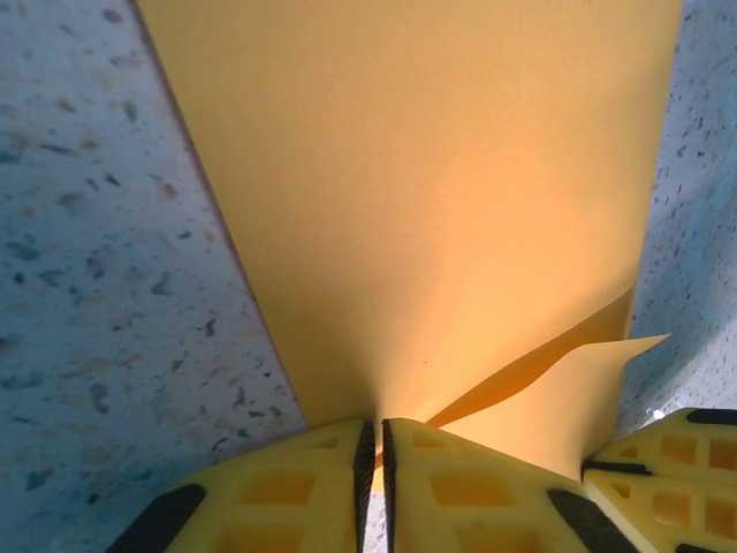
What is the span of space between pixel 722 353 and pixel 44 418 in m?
0.248

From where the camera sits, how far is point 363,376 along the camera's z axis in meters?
0.087

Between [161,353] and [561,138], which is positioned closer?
[161,353]

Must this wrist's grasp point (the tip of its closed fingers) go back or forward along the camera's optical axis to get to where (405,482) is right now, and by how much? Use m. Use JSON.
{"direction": "back", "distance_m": 0.028}

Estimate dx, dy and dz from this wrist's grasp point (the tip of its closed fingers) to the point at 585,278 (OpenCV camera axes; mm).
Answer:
(56, -34, 25)

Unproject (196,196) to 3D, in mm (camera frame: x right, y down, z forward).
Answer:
(-23, -11, 61)

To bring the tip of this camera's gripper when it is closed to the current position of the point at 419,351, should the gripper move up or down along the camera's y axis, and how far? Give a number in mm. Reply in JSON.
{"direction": "up", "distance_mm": 18}

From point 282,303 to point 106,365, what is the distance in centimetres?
2.6

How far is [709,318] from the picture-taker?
17.8 centimetres

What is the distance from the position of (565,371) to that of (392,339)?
6.7cm

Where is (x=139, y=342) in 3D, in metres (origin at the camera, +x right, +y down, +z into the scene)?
(-0.032, 0.009, 0.063)

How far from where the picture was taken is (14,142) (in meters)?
0.049

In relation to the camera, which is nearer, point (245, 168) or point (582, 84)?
point (245, 168)

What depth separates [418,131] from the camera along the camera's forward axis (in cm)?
7.6

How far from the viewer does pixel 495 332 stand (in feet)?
0.344

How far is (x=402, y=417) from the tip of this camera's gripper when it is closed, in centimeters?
0.8

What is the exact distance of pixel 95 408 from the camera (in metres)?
0.062

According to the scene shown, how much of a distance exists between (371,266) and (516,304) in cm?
4.4

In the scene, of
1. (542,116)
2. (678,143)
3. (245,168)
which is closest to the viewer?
(245,168)

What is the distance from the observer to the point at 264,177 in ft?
0.212

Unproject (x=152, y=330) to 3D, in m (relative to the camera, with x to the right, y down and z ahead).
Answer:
(-0.031, 0.008, 0.063)

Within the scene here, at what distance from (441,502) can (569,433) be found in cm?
9.9

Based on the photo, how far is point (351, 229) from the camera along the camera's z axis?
0.247 feet

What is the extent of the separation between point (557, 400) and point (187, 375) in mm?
106

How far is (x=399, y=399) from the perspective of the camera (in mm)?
95

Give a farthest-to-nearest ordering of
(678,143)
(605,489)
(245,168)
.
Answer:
(605,489), (678,143), (245,168)
